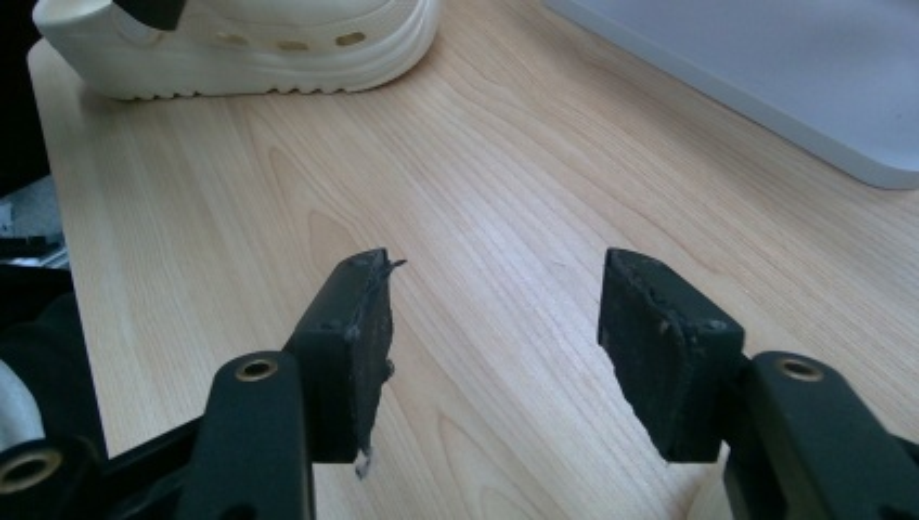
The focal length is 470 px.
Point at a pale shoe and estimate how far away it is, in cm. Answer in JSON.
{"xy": [228, 46], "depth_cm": 27.7}
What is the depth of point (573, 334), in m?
0.195
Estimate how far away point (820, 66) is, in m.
0.236
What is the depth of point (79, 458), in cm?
5.7
